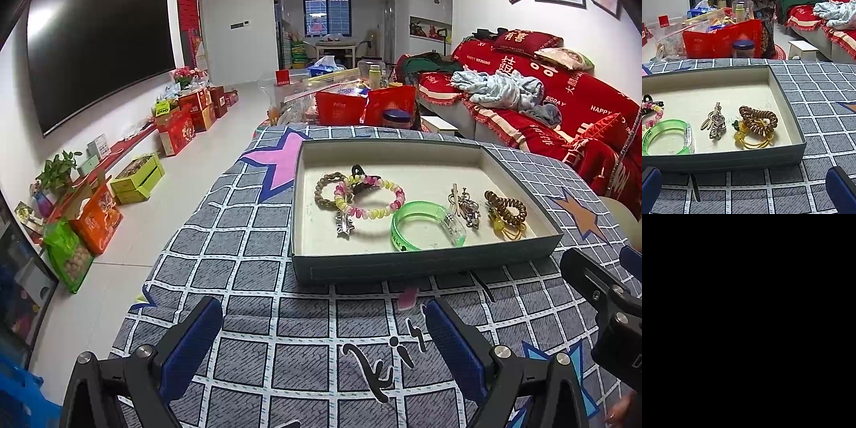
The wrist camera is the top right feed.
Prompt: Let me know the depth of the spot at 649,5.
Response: 374.8 centimetres

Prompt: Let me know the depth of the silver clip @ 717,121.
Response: 26.2 centimetres

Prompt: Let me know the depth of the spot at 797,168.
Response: 21.7 centimetres

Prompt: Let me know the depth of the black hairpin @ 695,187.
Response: 19.6 centimetres

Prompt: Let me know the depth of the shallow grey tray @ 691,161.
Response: 19.6 centimetres

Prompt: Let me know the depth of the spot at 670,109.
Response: 31.0 centimetres

